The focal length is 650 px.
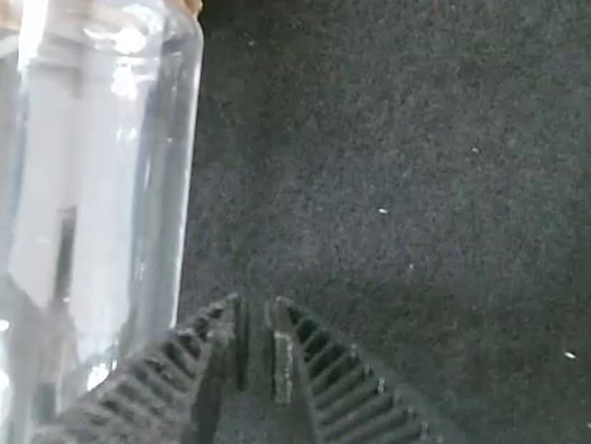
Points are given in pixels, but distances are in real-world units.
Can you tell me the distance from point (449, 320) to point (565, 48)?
6.1cm

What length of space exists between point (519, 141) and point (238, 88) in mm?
60

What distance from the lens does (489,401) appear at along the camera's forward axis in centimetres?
13.6

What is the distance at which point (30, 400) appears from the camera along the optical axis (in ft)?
0.398

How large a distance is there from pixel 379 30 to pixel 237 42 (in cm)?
3.0

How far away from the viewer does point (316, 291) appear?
136mm

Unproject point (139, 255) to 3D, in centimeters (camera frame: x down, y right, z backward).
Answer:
(0.7, -3.1, -12.9)

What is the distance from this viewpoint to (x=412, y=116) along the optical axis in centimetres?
13.7

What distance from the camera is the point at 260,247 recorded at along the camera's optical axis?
13.8 centimetres

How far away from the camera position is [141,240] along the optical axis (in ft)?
0.425

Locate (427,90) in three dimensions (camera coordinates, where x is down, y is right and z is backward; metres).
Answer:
(-0.028, 0.028, -0.137)

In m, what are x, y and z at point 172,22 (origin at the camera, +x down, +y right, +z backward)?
(-0.038, -0.023, -0.124)

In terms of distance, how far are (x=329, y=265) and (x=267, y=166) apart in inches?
0.98

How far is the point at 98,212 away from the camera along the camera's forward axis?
125 mm

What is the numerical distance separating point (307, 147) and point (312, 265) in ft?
0.081

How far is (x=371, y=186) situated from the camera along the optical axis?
0.450 ft

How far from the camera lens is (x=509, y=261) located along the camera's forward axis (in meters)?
0.137

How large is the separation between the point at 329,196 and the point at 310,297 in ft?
0.071
